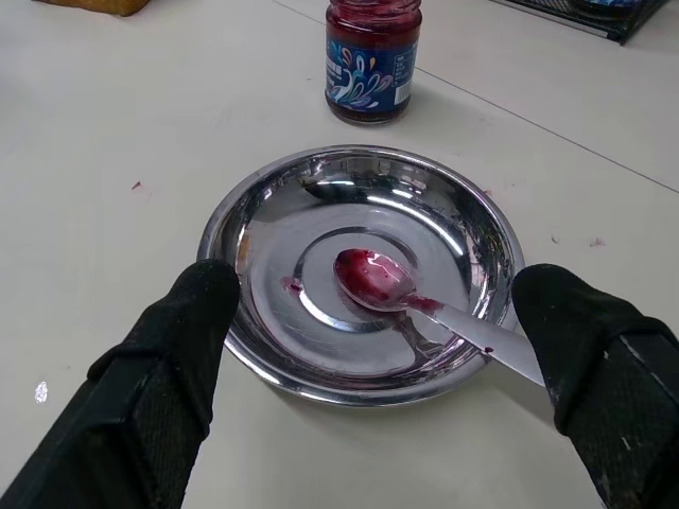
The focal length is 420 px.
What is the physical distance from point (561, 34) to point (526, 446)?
1.221ft

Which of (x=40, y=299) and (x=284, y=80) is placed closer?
(x=40, y=299)

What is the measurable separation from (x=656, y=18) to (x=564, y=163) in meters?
0.26

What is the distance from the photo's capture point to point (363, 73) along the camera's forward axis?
25.4 centimetres

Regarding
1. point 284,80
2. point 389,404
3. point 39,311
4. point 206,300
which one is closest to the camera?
point 206,300

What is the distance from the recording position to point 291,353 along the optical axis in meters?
0.17

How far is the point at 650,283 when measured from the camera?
0.21m

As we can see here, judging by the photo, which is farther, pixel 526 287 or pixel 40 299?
pixel 40 299

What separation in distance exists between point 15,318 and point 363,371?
0.537 ft

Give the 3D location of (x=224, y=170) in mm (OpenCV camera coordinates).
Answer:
(-68, -53, 255)

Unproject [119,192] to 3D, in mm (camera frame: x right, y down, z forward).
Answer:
(-126, -37, 242)

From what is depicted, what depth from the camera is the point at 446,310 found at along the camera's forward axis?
0.17m

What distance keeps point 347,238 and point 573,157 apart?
0.538 feet

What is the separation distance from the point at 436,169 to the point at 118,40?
0.995 feet

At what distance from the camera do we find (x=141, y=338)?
0.07 metres

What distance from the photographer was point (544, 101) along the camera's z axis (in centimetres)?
30.8

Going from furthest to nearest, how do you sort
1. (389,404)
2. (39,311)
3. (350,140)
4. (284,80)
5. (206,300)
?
(284,80) > (350,140) > (39,311) > (389,404) > (206,300)

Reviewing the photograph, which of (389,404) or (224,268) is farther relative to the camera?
(389,404)

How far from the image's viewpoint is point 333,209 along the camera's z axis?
230 millimetres

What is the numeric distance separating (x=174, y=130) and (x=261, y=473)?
220 millimetres

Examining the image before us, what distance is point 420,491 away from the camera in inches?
5.79

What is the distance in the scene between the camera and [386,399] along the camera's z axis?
0.488 ft

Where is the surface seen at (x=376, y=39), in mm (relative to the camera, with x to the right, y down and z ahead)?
(23, -124, 238)
